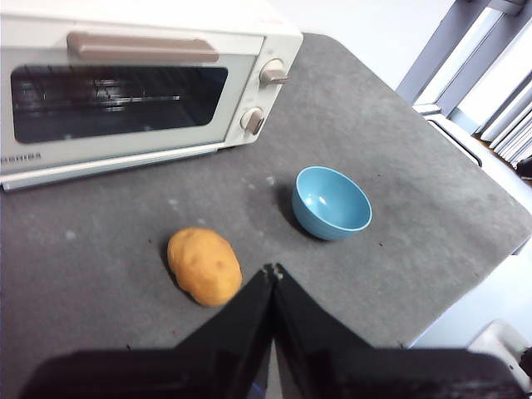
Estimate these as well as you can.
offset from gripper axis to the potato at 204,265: left: 7.0 cm, down: 12.8 cm
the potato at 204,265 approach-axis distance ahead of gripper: 23.4 cm
